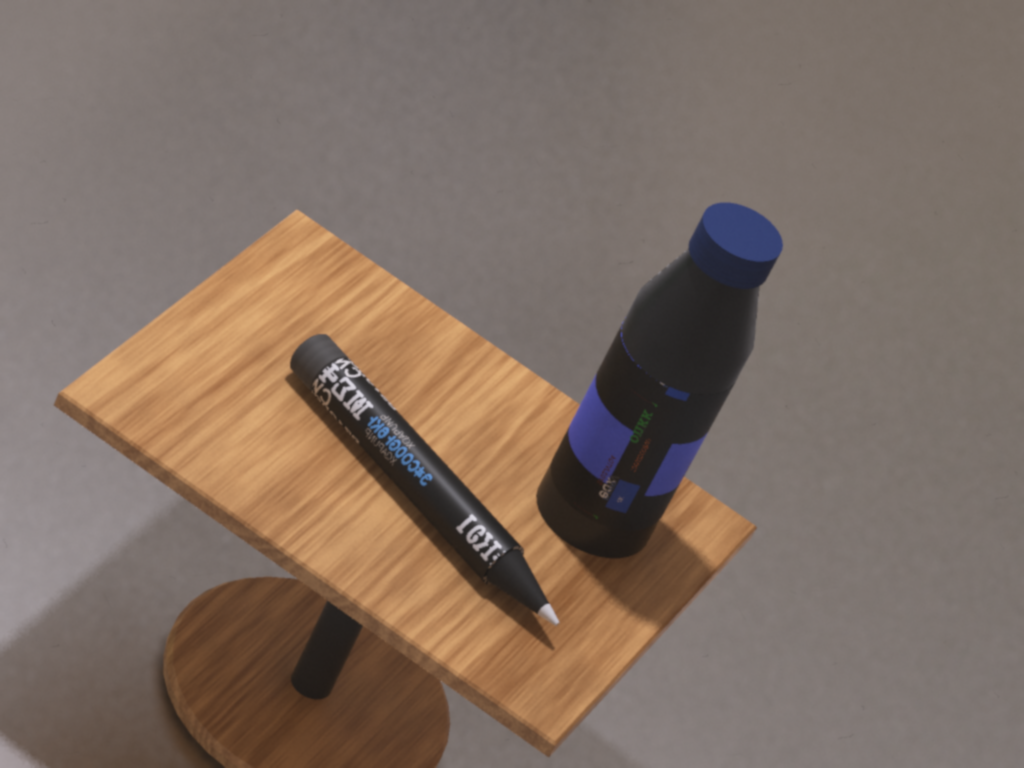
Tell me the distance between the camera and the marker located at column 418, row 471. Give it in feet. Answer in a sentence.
By my estimate, the marker located at column 418, row 471 is 5 feet from the camera.
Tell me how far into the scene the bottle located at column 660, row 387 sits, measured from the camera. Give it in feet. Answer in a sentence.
The bottle located at column 660, row 387 is at a depth of 5 feet.
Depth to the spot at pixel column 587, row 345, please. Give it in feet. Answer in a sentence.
By my estimate, the spot at pixel column 587, row 345 is 6 feet from the camera.
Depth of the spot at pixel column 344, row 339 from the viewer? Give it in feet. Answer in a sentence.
The spot at pixel column 344, row 339 has a depth from the camera of 5 feet.
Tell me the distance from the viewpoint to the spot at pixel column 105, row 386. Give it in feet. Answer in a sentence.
The range from the camera to the spot at pixel column 105, row 386 is 5 feet.
